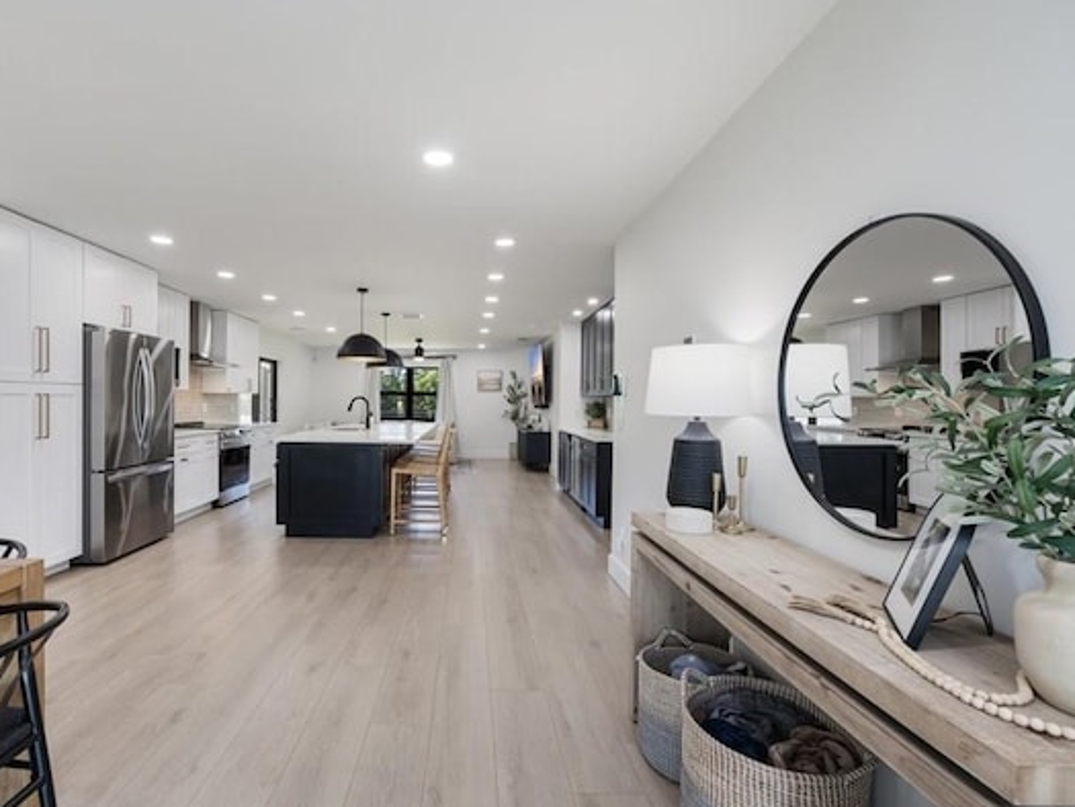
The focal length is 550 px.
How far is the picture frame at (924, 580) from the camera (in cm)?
103.3
